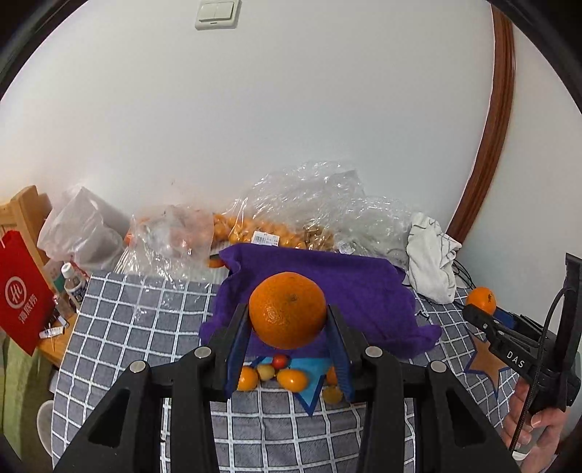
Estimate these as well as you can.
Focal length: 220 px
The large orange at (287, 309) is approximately 1.5 in in width.
